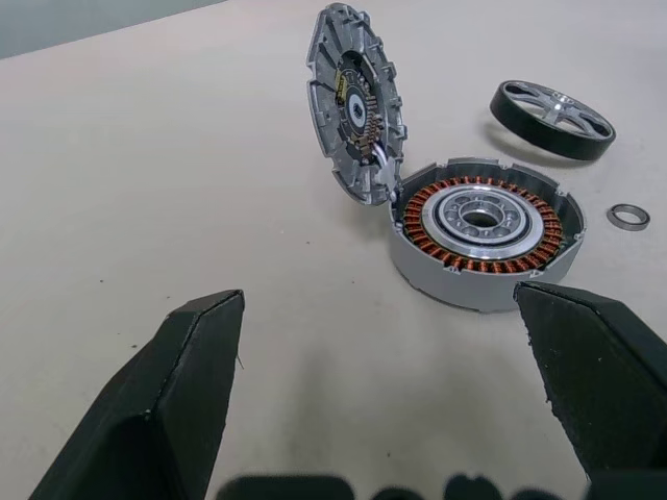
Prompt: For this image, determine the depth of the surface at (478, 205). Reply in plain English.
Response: Relative to the camera, the surface at (478, 205) sits at a depth of 20.0 cm.

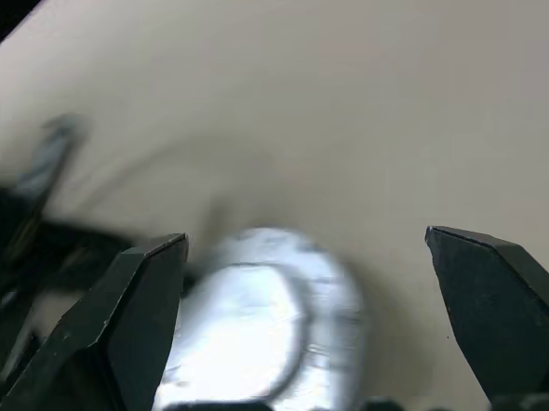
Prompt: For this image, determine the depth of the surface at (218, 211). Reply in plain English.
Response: Relative to the camera, the surface at (218, 211) sits at a depth of 21.9 cm.

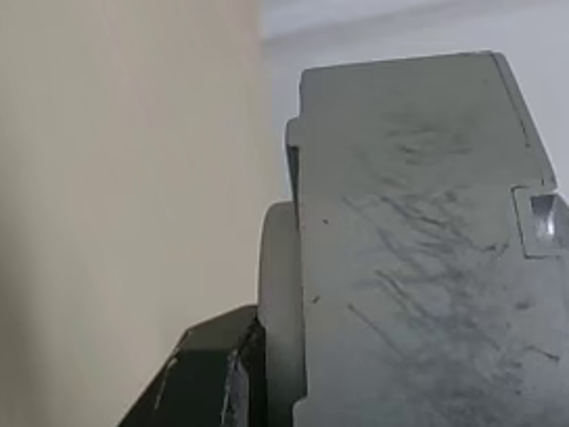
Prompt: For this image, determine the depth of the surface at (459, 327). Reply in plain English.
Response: Relative to the camera, the surface at (459, 327) sits at a depth of 8.3 cm.

